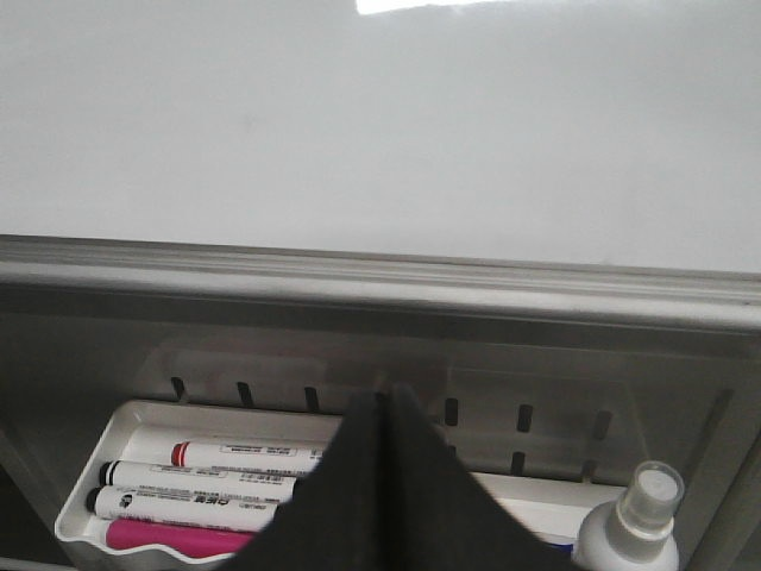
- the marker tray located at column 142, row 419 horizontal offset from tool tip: left by 14.2 cm
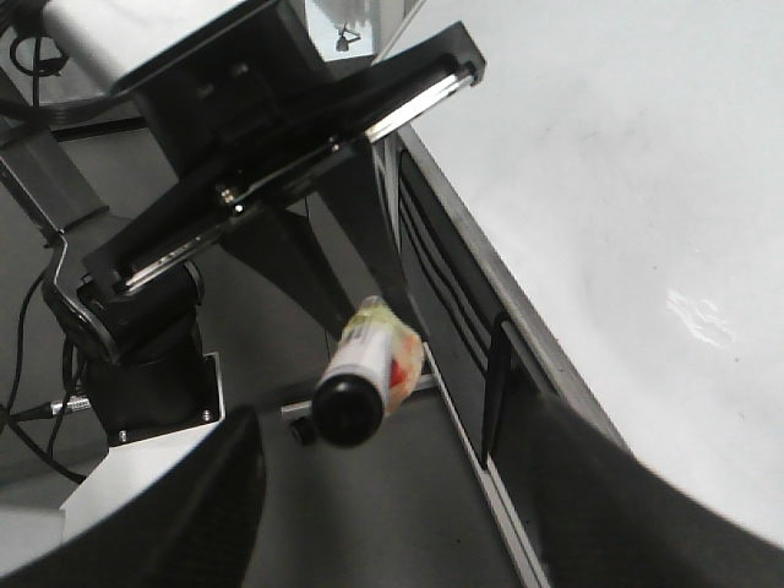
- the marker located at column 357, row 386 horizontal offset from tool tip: left by 0.8 cm
